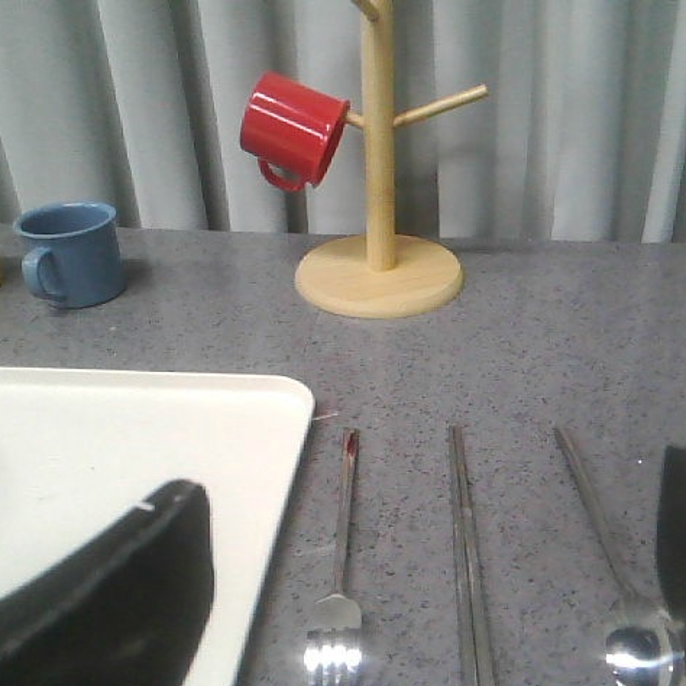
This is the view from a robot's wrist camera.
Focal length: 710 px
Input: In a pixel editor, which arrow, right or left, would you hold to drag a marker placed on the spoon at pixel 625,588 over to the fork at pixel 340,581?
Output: left
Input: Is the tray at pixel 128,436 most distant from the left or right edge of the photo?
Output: right
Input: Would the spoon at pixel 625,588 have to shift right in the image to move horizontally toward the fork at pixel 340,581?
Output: no
